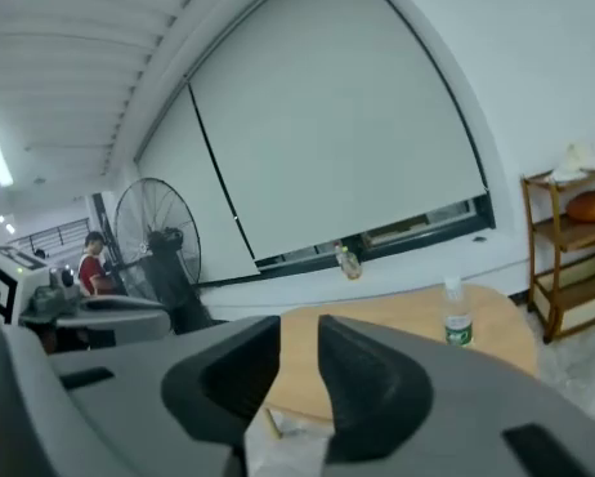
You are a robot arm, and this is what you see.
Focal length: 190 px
What's the z-distance of the point at (x=256, y=292) from the camera? Measure in feet.

5.8 feet

How far is the point at (x=242, y=107) away from the point at (x=437, y=177)? Measure in feet.

4.8 feet

What's the z-distance of the point at (x=242, y=107) from the camera? Measure in feet.

4.4 feet

I'm trying to tell which is farther from the camera, the point at (x=403, y=56) or the point at (x=227, y=235).

the point at (x=227, y=235)

Quick one: depth of the point at (x=437, y=177)? Measure in feet.

3.1 feet

Let me know the depth of the point at (x=215, y=160). Measure in feet.

5.3 feet

